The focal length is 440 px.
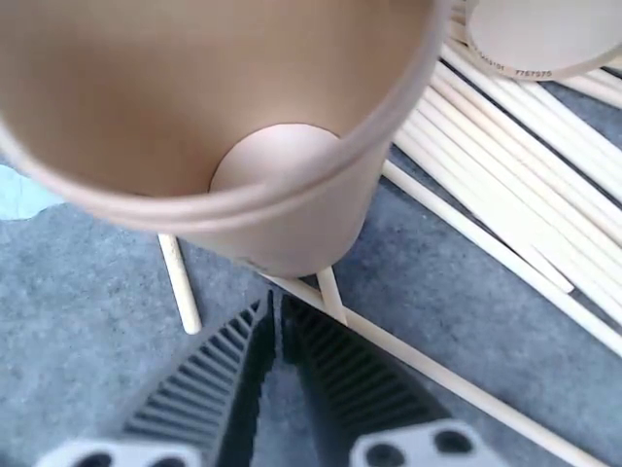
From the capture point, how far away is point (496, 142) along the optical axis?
0.469ft

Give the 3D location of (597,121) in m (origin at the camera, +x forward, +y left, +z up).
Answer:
(0.149, -0.099, 0.037)

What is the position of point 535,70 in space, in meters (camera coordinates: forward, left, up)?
(0.143, -0.075, 0.052)

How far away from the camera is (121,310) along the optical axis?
0.504 ft

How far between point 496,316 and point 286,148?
0.09 metres

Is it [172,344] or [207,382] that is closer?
[207,382]

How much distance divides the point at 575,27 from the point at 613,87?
0.02 m

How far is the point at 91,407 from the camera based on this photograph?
0.15 metres

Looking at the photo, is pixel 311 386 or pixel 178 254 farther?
pixel 178 254

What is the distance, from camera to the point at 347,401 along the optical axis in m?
0.09

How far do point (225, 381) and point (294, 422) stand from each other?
55 mm

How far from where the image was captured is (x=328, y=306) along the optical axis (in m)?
0.14

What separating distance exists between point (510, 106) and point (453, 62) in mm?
24

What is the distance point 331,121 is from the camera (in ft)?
0.47

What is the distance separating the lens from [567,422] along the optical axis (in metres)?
0.14

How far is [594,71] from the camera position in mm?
146

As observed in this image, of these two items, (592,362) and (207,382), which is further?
(592,362)

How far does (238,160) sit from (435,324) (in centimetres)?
8.3

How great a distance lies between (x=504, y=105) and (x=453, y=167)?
1.08 inches

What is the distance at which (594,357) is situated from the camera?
13.9 cm

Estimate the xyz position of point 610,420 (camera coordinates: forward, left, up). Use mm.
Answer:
(137, -97, -60)
